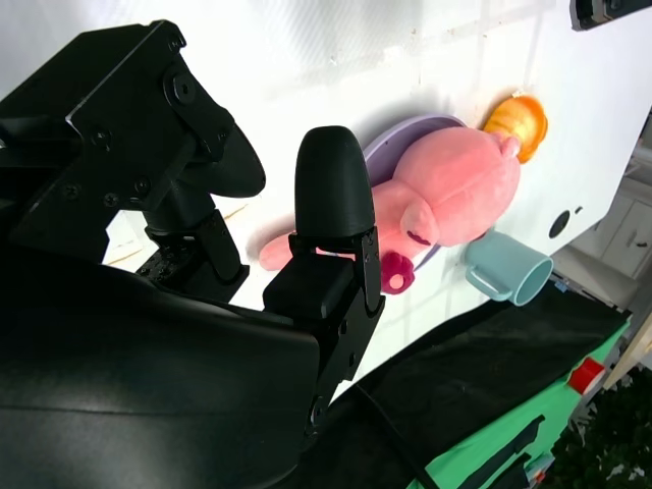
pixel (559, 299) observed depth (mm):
1082
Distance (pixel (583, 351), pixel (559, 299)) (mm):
164
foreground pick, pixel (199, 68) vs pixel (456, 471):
pixel (199, 68)
